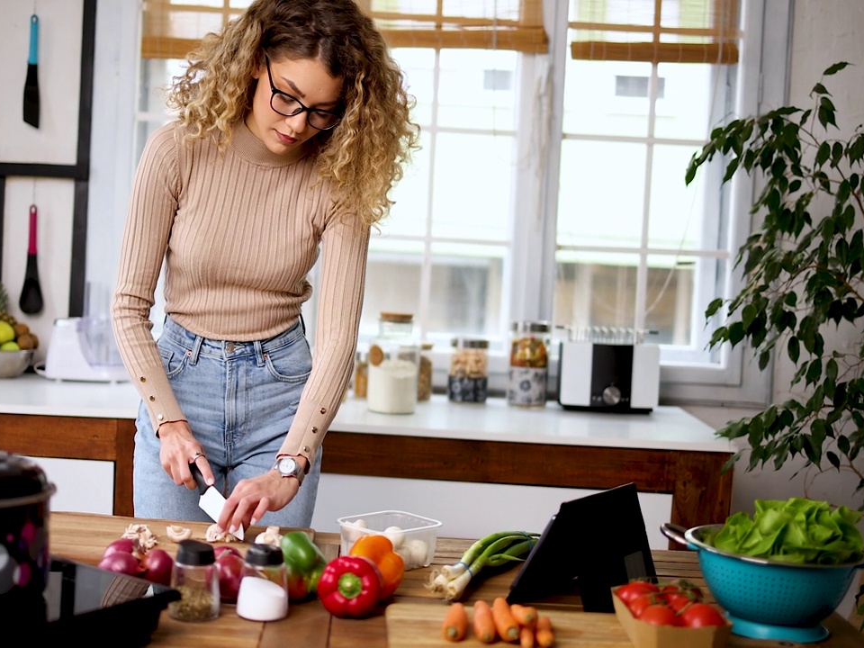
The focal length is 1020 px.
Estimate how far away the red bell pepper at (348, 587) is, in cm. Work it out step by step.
Endpoints: (316, 587), (381, 588)
True size: about 8.5 cm
Size in pixels = sqrt((381 - 316)^2 + (588 - 587)^2) = 65 px
Distance from the camera = focal length * true size / size in pixels = 1020 * 8.5 / 65 = 133.4 cm
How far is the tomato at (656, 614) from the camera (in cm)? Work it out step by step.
Endpoints: (638, 616), (678, 618)
True size: about 4.9 cm
Size in pixels = sqrt((678 - 638)^2 + (618 - 616)^2) = 40 px
Distance from the camera = focal length * true size / size in pixels = 1020 * 4.9 / 40 = 125.0 cm
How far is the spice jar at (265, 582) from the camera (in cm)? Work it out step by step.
Endpoints: (262, 543), (262, 621)
True size: about 10.0 cm
Size in pixels = 621 - 543 = 78 px
Distance from the camera = focal length * true size / size in pixels = 1020 * 10.0 / 78 = 130.8 cm
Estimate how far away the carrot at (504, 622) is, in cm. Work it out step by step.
Endpoints: (494, 599), (515, 642)
True size: about 5.9 cm
Size in pixels = sqrt((515 - 494)^2 + (642 - 599)^2) = 48 px
Distance from the camera = focal length * true size / size in pixels = 1020 * 5.9 / 48 = 125.4 cm
